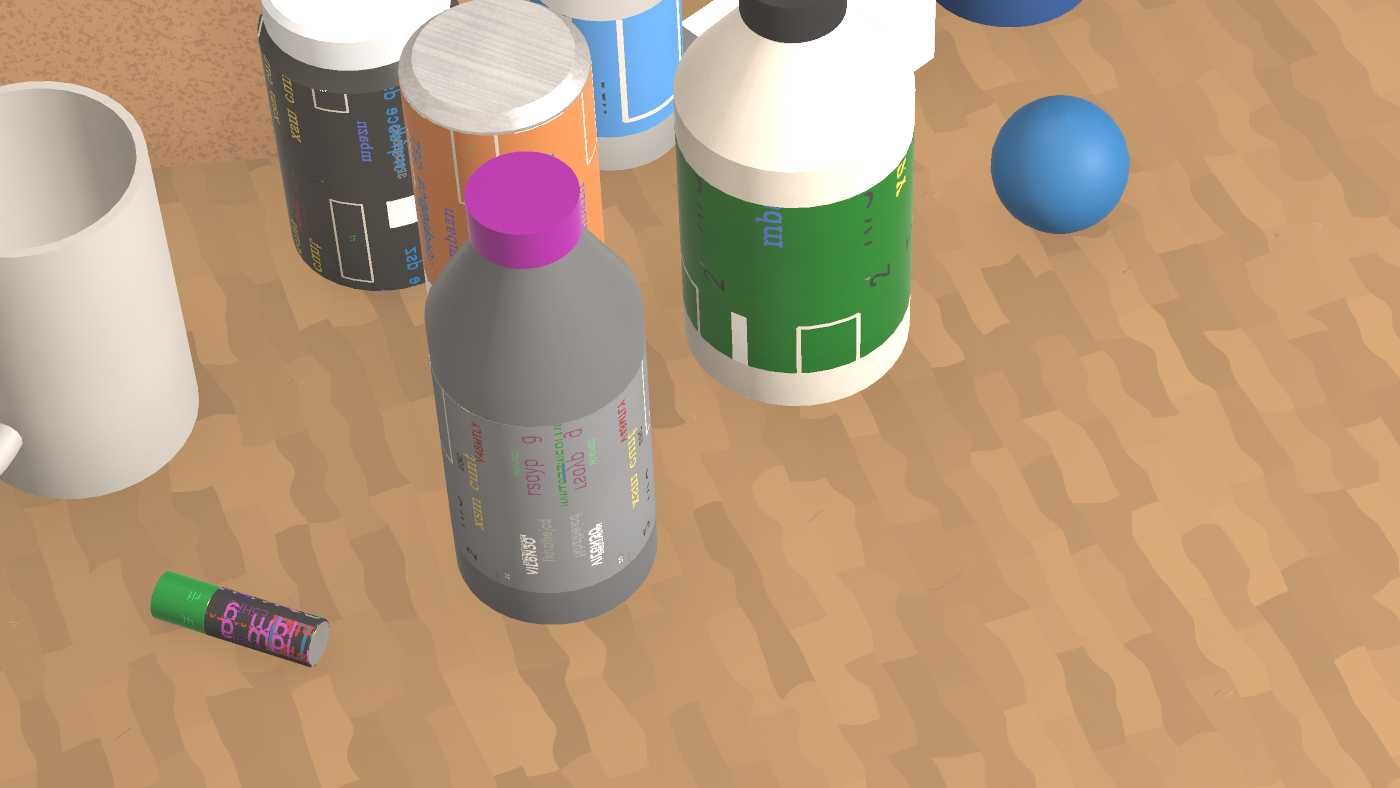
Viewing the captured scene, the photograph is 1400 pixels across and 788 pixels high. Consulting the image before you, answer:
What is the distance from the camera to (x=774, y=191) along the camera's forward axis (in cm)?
97.4

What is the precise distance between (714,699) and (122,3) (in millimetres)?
287

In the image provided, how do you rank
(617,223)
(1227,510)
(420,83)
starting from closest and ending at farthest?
(420,83), (1227,510), (617,223)

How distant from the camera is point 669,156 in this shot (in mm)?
1113

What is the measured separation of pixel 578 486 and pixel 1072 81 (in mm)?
270

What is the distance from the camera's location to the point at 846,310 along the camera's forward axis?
1015 millimetres

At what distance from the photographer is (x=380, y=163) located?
3.376 feet

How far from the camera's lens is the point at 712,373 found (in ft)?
3.44

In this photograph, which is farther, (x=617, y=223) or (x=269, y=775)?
(x=617, y=223)

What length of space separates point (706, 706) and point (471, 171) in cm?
16.3

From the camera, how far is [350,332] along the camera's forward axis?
1.07 m

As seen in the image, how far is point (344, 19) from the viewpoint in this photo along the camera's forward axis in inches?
39.29

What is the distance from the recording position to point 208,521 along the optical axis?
1.02 meters

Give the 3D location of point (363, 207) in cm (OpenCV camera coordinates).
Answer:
(-10.1, -5.6, 104.3)

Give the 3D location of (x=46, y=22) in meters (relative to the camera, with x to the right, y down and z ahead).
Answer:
(-0.200, -0.114, 1.066)

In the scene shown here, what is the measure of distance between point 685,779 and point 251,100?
280 millimetres

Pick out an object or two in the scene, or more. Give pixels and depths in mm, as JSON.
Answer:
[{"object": "battery", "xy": [240, 618], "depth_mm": 980}, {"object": "ball", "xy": [1060, 164], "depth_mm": 1054}]

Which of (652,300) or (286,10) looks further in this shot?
(652,300)
